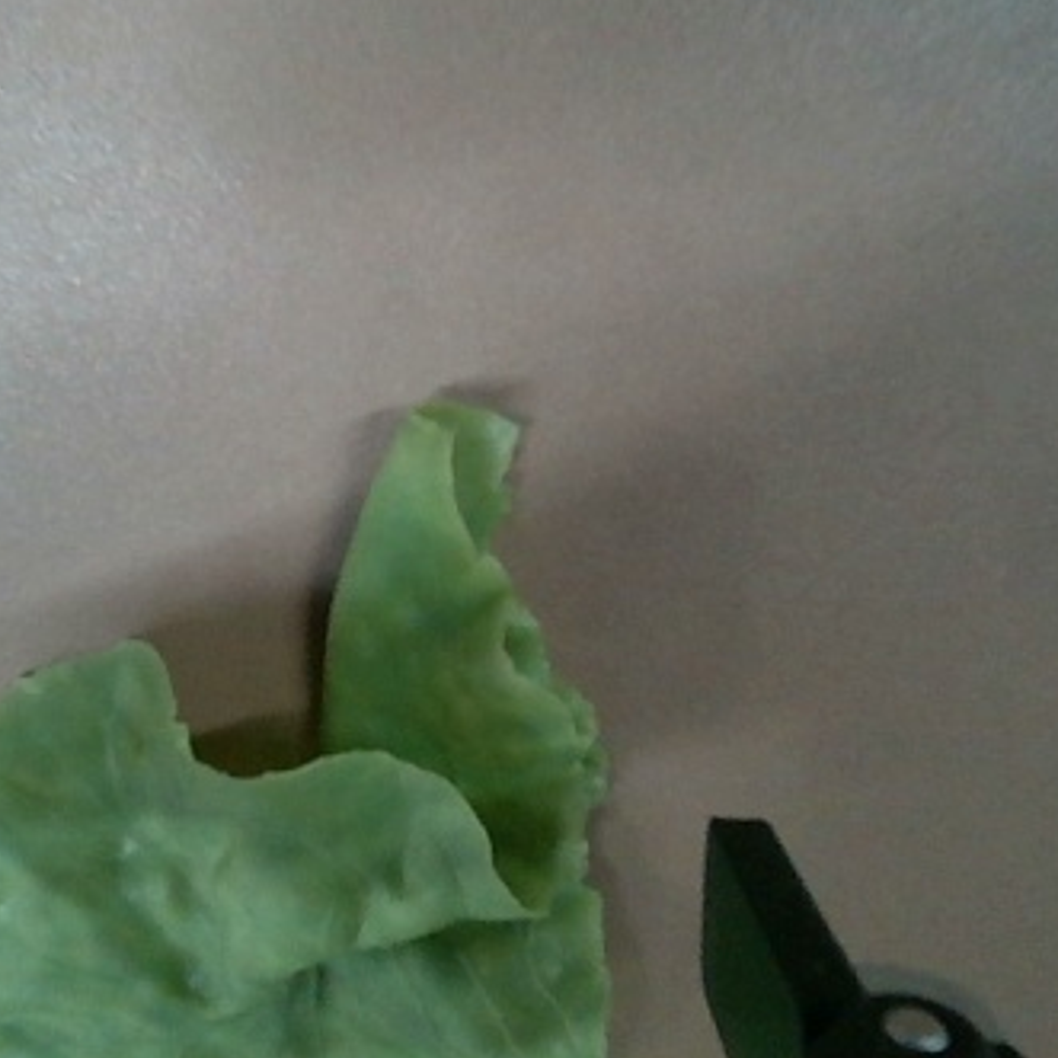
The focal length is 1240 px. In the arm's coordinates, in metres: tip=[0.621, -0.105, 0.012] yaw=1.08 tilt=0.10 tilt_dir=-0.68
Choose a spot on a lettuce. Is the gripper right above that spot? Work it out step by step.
Lettuce: at (314, 906)
Spot straight below the gripper: (341, 878)
Error right in the picture ≈ -0.003 m
Error up in the picture ≈ -0.003 m
Picture right, in the arm's axes = (cos(yaw), sin(yaw)) = (cos(1.08), sin(1.08)) = (0.471, 0.882)
Picture up, in the arm's axes = (-sin(yaw), cos(yaw)) = (-0.882, 0.471)
Move = error right · picture right + error up · picture up = -0.003 · (0.471, 0.882) + (-0.003) · (-0.882, 0.471) = (0.001, -0.004) m
Goal = tip + move = (0.621, -0.105) + (0.001, -0.004) = (0.622, -0.109) m
Length of the move = √(0.001² + (-0.004)²) = 0.004 m
Lined up (within 0.02 m)? 0.004 < 0.02, so yes
